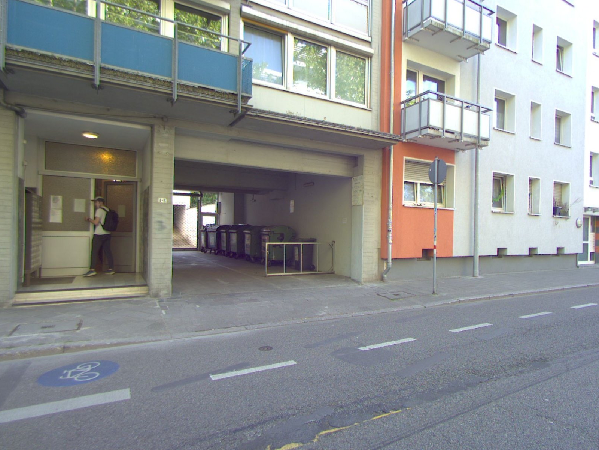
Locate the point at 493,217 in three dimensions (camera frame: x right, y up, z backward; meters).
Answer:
(6.72, 0.25, -12.36)

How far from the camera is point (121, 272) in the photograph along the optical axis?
948 cm

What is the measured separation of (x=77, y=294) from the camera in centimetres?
728

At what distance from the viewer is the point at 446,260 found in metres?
11.5

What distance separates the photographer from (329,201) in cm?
1175

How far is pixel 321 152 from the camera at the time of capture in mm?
10050

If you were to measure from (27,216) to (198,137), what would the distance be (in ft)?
11.9

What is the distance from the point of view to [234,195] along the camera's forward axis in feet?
63.7

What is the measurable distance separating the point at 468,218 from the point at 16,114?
462 inches

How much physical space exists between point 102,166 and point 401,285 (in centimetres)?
800

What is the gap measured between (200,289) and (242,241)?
7837 mm

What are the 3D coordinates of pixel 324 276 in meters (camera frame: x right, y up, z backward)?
(0.72, -1.38, -10.20)

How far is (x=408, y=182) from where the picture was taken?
1117cm

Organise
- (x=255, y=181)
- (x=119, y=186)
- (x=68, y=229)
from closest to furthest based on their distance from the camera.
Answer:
(x=68, y=229)
(x=119, y=186)
(x=255, y=181)

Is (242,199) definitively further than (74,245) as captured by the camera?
Yes

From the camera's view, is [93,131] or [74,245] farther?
[74,245]

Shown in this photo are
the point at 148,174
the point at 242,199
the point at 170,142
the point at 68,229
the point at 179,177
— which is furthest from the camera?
the point at 242,199

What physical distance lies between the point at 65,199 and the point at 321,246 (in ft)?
23.3

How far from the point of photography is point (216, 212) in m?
21.8

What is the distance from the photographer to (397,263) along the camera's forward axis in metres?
10.6

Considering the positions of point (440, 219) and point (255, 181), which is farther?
point (255, 181)

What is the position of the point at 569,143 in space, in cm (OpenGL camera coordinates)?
(1116, 324, -1458)

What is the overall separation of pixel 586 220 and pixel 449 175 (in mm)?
9679
